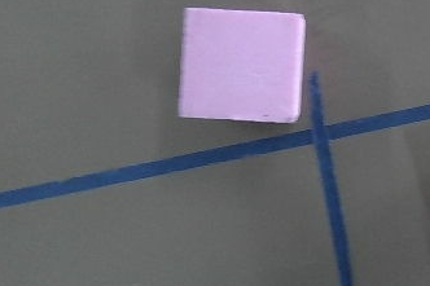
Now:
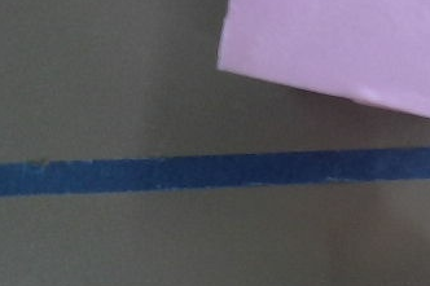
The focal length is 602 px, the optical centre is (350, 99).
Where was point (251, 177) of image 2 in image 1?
[210, 160]
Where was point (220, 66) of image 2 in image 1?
[181, 116]
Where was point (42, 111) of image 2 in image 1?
[111, 146]
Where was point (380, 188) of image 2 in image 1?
[270, 156]
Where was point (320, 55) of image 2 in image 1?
[217, 105]
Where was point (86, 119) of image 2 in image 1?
[131, 146]
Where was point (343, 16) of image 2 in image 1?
[223, 90]
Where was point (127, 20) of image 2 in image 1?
[142, 99]
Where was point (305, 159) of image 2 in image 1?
[233, 148]
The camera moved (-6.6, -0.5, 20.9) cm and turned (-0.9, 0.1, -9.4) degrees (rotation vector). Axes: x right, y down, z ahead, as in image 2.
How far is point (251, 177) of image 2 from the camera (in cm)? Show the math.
Match in image 1: (210, 160)
Lens distortion: small
With the camera's turn undone = (210, 160) rotated by (0.9, -0.1, 9.4) degrees = (202, 127)
Disparity in y = 127 - 177 = -50 px
Pixels from centre = 127 - 99 = 28 px
Depth = (focal length * move down - pixels from centre * move ahead) / disparity = (602 * (-0.5) - 28 * 20.9) / (-50) = (-301 - 585.2) / (-50) = -886.2 / (-50) = 17.7 cm
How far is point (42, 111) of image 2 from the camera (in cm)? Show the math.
Match in image 1: (111, 146)
Lens distortion: small
With the camera's turn undone = (111, 146) rotated by (0.9, -0.1, 9.4) degrees = (106, 97)
Disparity in x = 106 - 42 = 64 px
Pixels from centre = 106 - 350 = -244 px
Depth = (focal length * move right - pixels from centre * move ahead) / disparity = (602 * (-6.6) - (-244) * 20.9) / 64 = (-3973.2 - (-5099.6)) / 64 = 1126.4 / 64 = 17.6 cm
